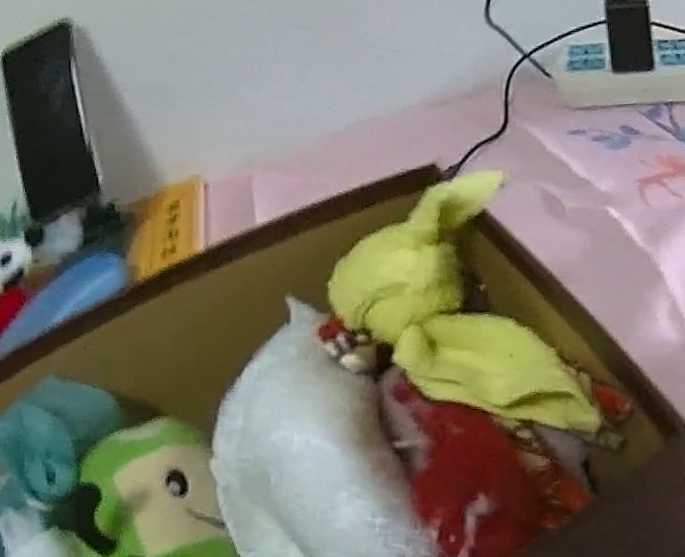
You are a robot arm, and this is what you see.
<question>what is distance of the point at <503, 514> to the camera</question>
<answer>Approximately 21 cm.</answer>
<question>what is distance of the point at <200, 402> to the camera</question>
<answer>Approximately 36 cm.</answer>
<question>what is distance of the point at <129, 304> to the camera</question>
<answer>Approximately 33 cm.</answer>
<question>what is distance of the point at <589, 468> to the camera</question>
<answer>Approximately 25 cm.</answer>
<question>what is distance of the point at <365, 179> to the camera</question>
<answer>Approximately 59 cm.</answer>
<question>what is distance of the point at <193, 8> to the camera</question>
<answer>Approximately 60 cm.</answer>
